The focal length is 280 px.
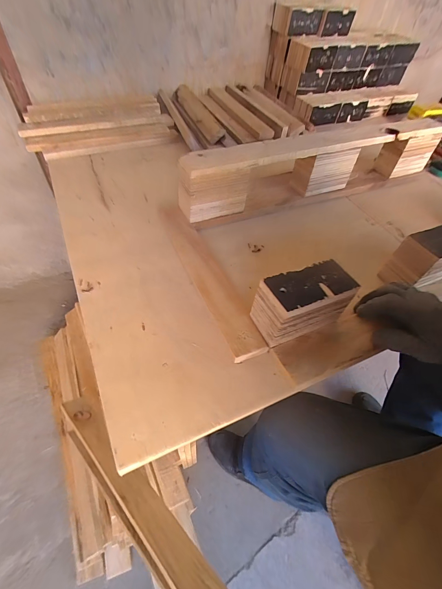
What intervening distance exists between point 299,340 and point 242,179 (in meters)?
0.322

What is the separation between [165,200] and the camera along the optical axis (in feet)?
1.895

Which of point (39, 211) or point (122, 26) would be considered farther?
point (39, 211)

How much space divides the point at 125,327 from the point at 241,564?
728mm

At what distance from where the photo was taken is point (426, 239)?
0.456 metres

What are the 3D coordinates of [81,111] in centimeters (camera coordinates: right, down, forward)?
(-35.0, -45.4, 71.3)

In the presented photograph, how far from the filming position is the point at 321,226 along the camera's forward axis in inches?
24.32

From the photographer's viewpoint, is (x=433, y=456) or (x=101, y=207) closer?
(x=433, y=456)

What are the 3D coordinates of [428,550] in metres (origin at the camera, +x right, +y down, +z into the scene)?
(0.214, 0.266, 0.280)

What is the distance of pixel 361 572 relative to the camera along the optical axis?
328 mm

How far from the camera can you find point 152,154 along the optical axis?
71.3cm

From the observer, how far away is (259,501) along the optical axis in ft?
2.549

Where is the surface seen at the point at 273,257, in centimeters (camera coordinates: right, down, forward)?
(9.7, -6.7, 53.6)

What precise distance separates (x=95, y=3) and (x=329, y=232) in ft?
2.456

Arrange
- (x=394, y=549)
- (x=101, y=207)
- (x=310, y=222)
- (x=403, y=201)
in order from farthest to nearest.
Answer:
1. (x=403, y=201)
2. (x=310, y=222)
3. (x=101, y=207)
4. (x=394, y=549)

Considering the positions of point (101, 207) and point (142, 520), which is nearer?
point (142, 520)

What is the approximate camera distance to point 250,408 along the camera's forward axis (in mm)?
337

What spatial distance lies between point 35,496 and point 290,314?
888 mm

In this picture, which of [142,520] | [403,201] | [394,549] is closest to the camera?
[394,549]

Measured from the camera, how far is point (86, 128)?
69.5 cm

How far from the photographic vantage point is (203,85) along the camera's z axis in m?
0.918

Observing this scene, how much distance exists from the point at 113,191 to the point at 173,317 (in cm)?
35.4

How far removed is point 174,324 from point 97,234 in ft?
0.797
